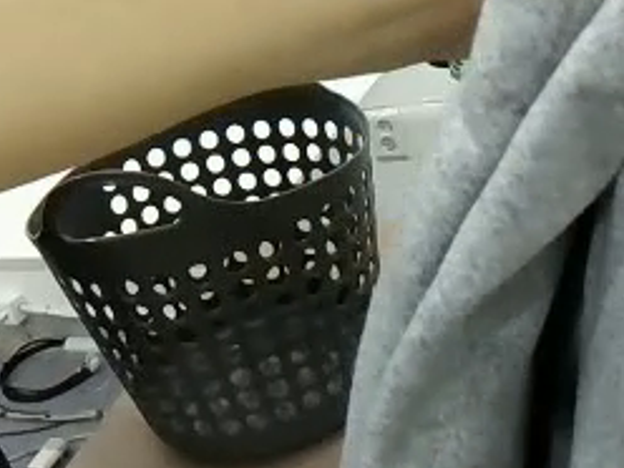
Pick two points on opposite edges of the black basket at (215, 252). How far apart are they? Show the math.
True span: about 19.8 cm
Opposite edges: (98, 348), (373, 229)
Span in the image = sqrt((373 - 98)^2 + (348 - 229)^2) = 300 px
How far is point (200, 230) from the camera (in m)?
0.517
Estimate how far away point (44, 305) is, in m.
2.656
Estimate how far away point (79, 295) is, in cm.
55.7
